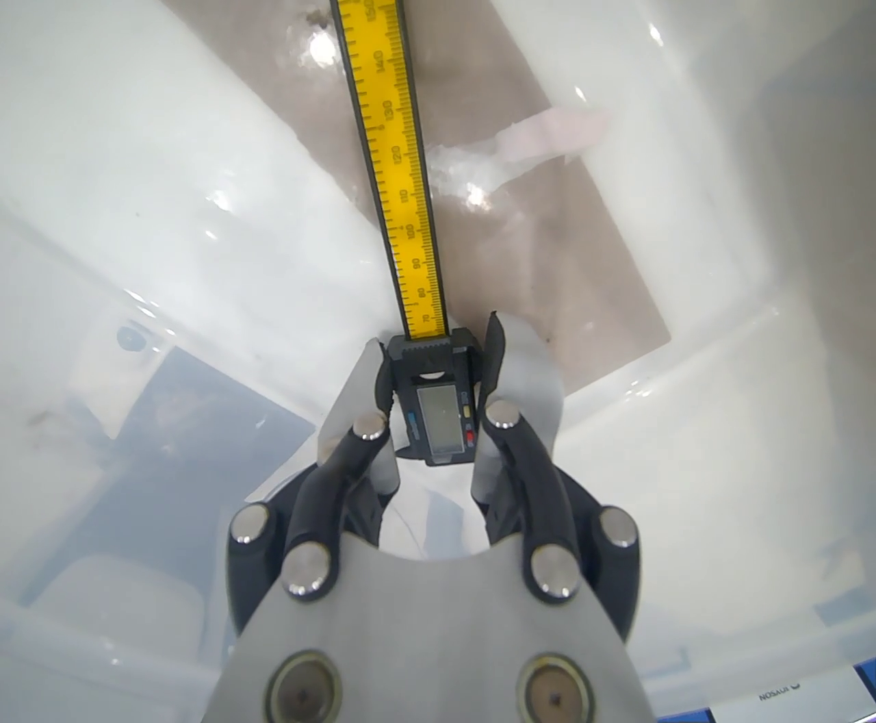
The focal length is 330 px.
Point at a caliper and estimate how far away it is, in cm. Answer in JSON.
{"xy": [393, 172], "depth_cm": 8.5}
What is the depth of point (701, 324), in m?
0.123
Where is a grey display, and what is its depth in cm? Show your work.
Pixel: (441, 417)
Edge pixels: (425, 427), (460, 420)
Size in pixels = √((460 − 425)² + (427 − 420)²) = 36 px
True size ≈ 1.4 cm
Depth = focal length × true size / size in pixels = 330 × 1.4 / 36 = 12.8 cm
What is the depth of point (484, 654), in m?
0.048
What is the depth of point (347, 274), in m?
0.109
